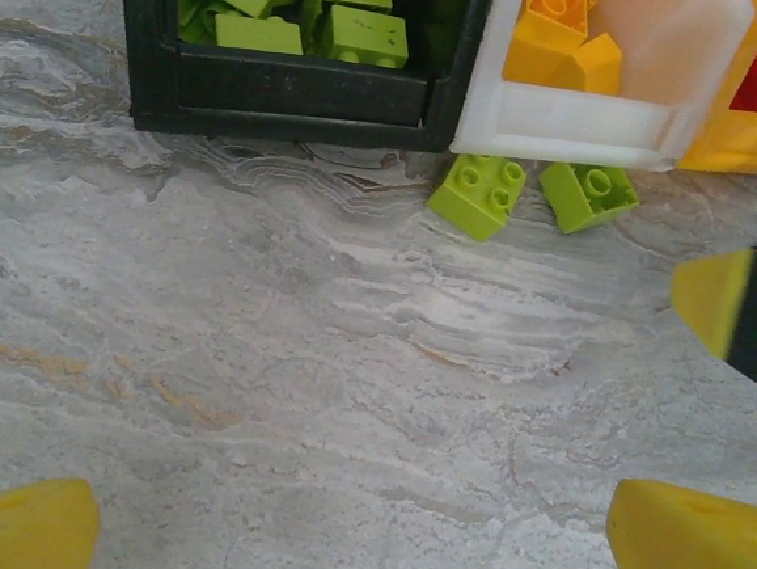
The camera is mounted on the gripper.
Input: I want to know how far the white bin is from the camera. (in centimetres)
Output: Approximately 23.0 centimeters
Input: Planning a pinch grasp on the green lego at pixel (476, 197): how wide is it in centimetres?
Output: Approximately 3.0 centimeters
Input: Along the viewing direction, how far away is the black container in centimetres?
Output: Approximately 17.0 centimeters
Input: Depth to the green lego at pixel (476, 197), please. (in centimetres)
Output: Approximately 21.5 centimeters
